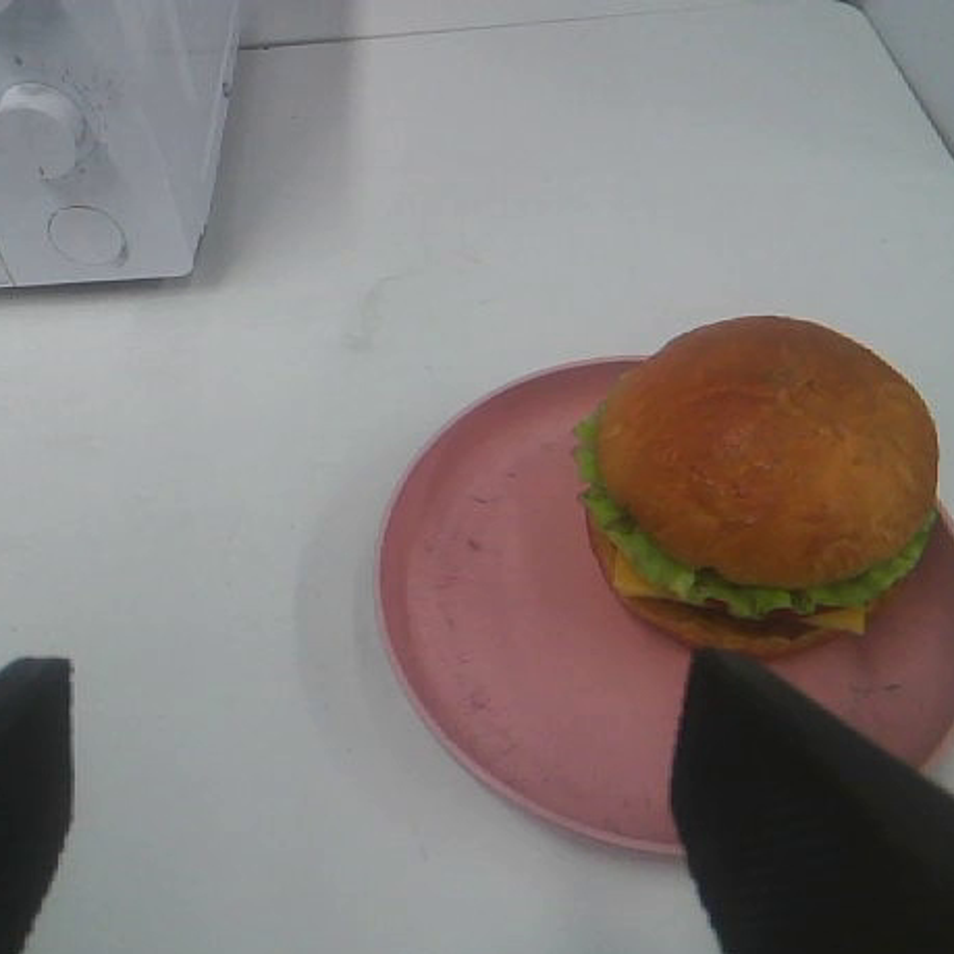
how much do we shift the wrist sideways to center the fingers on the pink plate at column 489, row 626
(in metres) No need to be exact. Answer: Right: 0.05 metres
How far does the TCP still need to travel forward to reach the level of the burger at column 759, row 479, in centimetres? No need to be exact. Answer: About 19 centimetres
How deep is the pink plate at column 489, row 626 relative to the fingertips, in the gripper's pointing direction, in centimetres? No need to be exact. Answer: About 24 centimetres
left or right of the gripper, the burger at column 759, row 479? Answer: Right
